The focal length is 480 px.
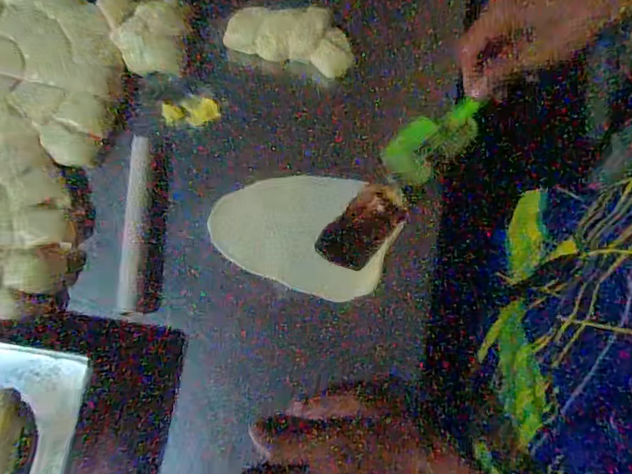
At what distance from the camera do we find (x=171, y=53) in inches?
19.68

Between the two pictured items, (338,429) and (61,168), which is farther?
(61,168)

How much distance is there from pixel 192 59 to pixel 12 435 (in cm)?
38.3

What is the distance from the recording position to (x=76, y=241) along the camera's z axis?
0.43 m

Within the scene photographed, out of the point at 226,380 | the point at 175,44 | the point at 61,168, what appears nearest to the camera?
the point at 226,380

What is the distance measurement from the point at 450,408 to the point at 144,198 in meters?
0.33

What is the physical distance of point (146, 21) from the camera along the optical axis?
0.50 m

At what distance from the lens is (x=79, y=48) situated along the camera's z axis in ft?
1.58

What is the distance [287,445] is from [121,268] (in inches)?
8.31

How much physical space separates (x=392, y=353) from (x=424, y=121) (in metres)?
0.21

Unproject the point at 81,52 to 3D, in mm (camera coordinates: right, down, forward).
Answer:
(-235, -185, 480)

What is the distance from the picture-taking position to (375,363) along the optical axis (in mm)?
405

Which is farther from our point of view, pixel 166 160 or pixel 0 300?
pixel 166 160

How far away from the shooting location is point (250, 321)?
0.43m

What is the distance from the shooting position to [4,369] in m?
0.41

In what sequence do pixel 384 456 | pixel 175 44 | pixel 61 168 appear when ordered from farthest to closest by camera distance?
pixel 175 44
pixel 61 168
pixel 384 456

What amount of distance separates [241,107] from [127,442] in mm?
327

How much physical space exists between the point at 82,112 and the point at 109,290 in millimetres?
177

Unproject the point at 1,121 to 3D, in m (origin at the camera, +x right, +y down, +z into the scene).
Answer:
(-0.300, -0.110, 0.457)

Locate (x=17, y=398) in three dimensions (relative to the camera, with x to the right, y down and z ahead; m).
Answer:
(-0.249, 0.135, 0.400)

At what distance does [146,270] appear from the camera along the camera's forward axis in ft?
1.43

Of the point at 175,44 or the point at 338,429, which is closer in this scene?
the point at 338,429

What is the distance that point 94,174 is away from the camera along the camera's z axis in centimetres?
45.3
